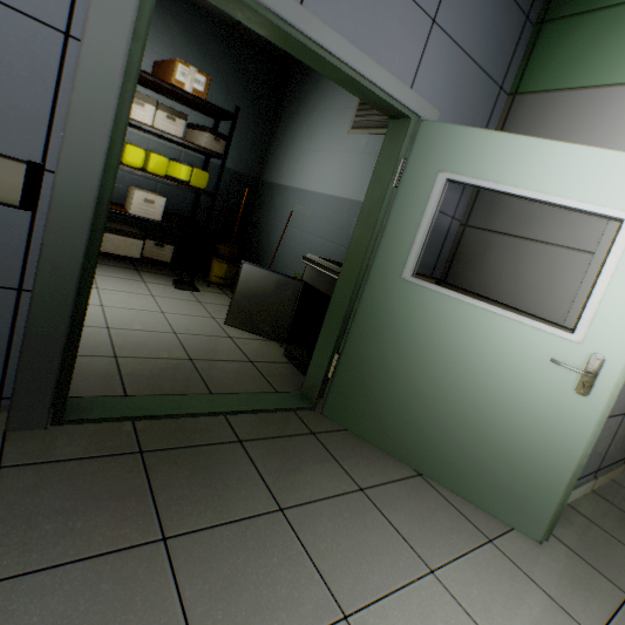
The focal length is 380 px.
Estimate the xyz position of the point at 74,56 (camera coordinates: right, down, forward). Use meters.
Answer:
(-0.87, -0.95, 1.40)

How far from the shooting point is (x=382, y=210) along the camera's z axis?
7.88 ft

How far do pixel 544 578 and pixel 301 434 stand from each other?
1.42 meters

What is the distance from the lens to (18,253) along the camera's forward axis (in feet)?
5.07

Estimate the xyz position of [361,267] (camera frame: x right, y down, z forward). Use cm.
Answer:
(34, -30, 249)

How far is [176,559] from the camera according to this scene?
1.40m

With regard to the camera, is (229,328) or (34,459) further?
(229,328)

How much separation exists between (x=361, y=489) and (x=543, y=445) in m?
0.99

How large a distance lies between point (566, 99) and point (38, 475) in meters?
3.48

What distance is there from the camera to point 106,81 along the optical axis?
1.45 meters

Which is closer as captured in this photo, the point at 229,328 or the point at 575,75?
the point at 575,75

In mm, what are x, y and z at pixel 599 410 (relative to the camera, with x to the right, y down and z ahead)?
(1443, 491, 1810)

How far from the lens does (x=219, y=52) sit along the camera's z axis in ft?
15.9

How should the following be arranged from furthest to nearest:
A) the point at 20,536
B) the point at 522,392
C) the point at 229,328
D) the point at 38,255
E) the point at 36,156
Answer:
the point at 229,328, the point at 522,392, the point at 38,255, the point at 36,156, the point at 20,536

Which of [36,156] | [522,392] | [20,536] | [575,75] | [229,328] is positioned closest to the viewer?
[20,536]

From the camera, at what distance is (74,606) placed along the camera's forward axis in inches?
46.7

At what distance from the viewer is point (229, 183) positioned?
5540mm

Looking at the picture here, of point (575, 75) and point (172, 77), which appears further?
point (172, 77)

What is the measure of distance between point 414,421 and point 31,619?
72.1 inches

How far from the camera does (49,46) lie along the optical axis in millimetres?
1359

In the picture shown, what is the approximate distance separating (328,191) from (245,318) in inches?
70.3

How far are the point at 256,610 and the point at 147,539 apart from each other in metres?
0.46

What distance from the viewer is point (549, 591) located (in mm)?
1733
